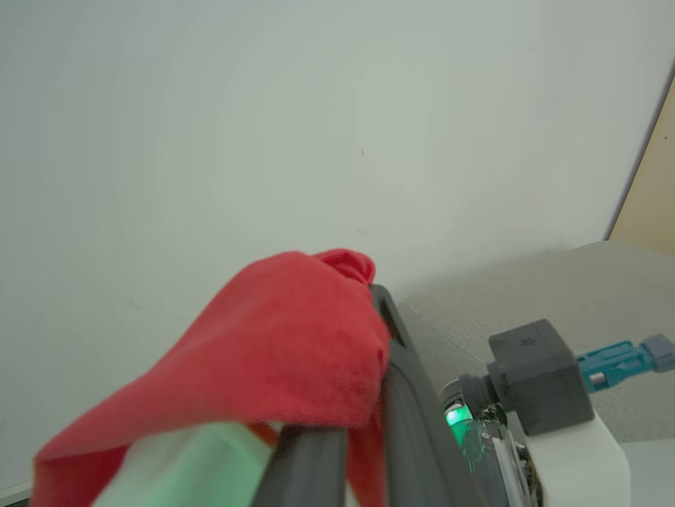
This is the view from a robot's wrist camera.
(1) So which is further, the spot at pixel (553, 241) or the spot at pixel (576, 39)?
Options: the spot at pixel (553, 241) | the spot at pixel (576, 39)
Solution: the spot at pixel (553, 241)
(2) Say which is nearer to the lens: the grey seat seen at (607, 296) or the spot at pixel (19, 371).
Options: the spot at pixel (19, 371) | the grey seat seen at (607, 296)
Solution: the spot at pixel (19, 371)
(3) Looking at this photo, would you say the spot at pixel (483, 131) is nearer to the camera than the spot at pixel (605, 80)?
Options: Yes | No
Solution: Yes
